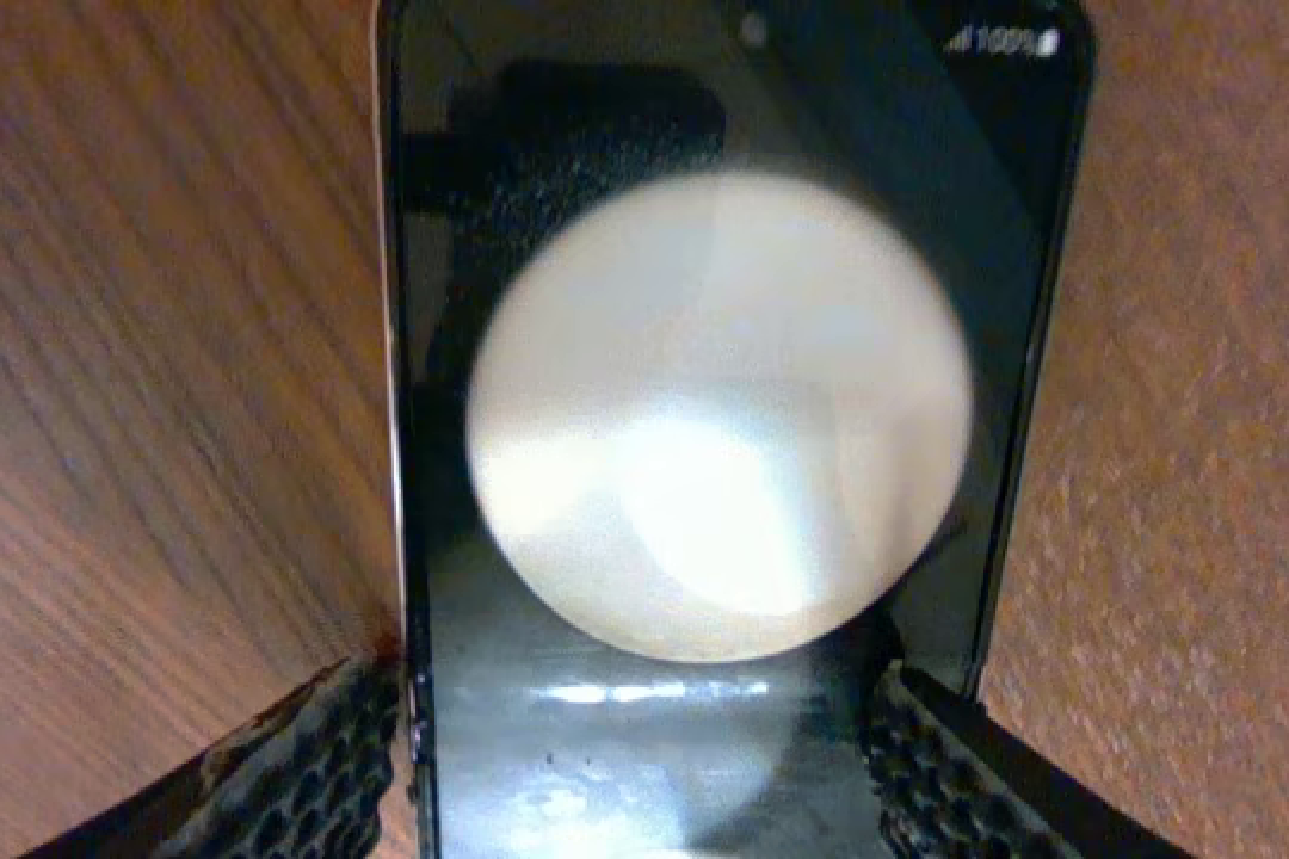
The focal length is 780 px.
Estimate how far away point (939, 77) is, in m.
0.082
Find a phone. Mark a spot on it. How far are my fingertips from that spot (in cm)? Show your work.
Where the fingertips would meet: at (637, 705), depth ≈ 9.5 cm
Phone: at (600, 750), depth ≈ 9.9 cm
Ahead = object depth − fingertip depth = 9.9 − 9.5 = 0.4 cm
Right of the fingertips ≈ -0.5 cm
Down from the fingertips ≈ 0.7 cm
Straight-line distance = √(ahead² + right² + down²) = √(0.4² + (-0.5)² + 0.7²) = 0.9 cm
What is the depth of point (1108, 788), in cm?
11.4
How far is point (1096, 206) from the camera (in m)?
0.091
